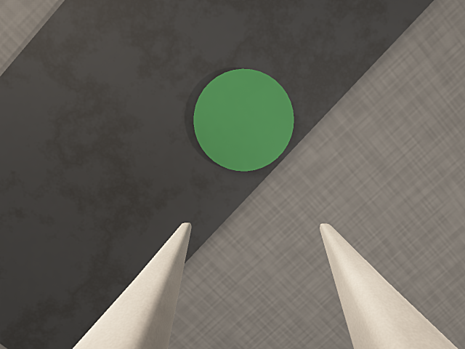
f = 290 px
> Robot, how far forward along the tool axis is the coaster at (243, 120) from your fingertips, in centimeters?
Around 13.2 centimeters.
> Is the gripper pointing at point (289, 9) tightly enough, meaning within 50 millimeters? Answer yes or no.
No.
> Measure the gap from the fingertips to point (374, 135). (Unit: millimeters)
Around 186 millimeters.
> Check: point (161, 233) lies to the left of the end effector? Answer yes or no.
Yes.
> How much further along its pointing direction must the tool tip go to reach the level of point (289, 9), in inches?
Around 6.8 inches.
